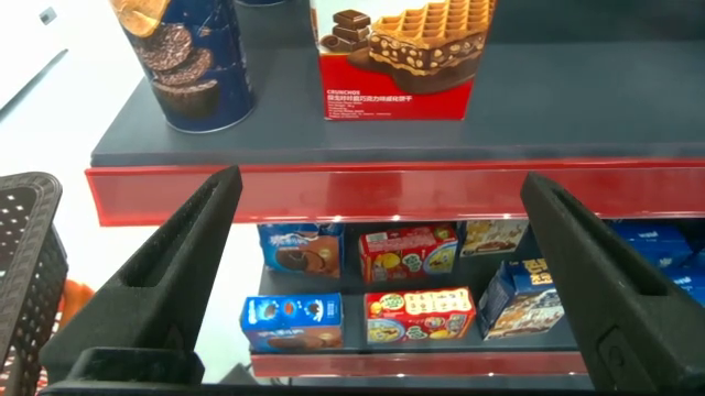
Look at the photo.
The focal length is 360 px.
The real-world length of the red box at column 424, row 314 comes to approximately 152 millimetres.
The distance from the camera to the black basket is 259 millimetres.
